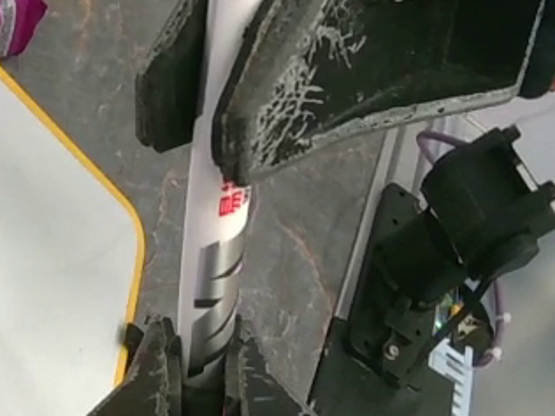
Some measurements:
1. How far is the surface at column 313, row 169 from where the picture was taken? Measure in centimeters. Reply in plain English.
In camera coordinates, the surface at column 313, row 169 has a depth of 60.6cm.
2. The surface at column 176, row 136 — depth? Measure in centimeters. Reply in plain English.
Looking through the camera, the surface at column 176, row 136 is about 11.1cm away.
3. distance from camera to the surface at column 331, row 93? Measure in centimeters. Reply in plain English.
The distance between the lens and the surface at column 331, row 93 is 11.2cm.
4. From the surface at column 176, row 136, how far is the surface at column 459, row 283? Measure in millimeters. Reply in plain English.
The surface at column 459, row 283 lies at a distance from the surface at column 176, row 136 of about 451mm.
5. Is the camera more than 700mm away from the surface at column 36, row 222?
No
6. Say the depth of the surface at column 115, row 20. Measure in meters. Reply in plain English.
The surface at column 115, row 20 appears at a camera distance of 0.579m.
